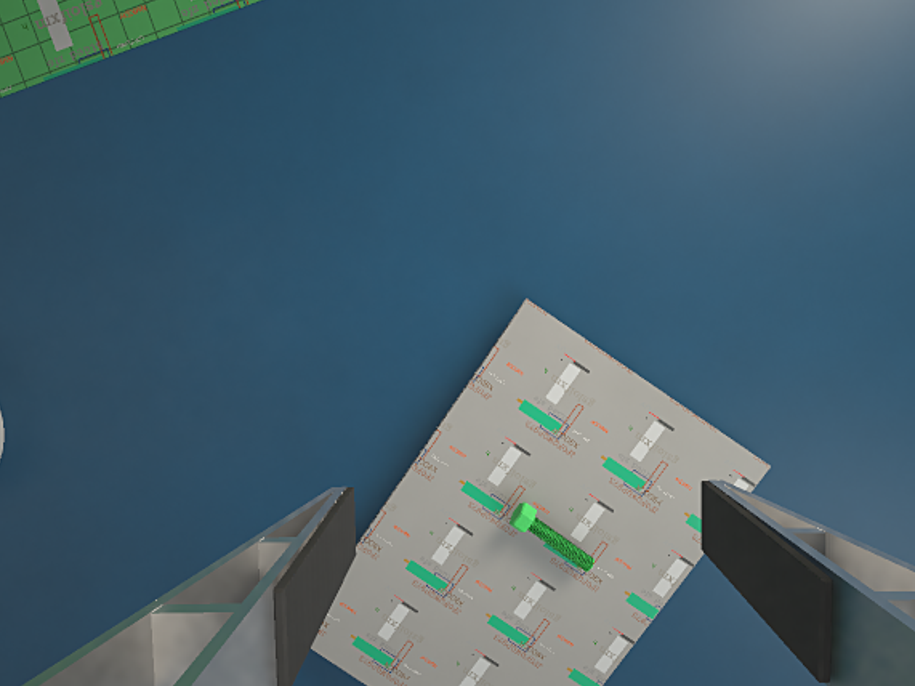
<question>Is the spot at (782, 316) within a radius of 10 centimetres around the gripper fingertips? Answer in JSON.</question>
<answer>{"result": false}</answer>
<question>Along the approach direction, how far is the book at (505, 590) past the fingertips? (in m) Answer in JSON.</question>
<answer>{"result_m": 0.15}</answer>
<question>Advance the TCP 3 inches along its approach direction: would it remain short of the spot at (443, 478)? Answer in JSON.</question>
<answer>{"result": true}</answer>
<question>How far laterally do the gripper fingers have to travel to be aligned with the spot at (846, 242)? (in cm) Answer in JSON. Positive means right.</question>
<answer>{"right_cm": 18}</answer>
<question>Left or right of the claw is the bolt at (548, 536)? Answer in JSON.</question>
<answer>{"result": "right"}</answer>
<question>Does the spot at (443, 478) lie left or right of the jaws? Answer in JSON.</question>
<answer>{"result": "left"}</answer>
